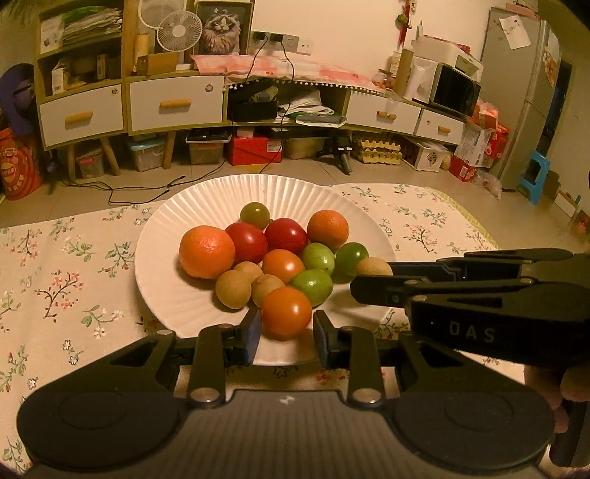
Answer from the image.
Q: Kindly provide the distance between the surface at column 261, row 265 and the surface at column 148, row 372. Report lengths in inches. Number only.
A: 6
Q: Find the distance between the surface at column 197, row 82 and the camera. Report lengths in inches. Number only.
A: 32
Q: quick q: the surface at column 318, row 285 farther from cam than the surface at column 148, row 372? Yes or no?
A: Yes
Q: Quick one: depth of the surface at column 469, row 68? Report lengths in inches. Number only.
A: 42
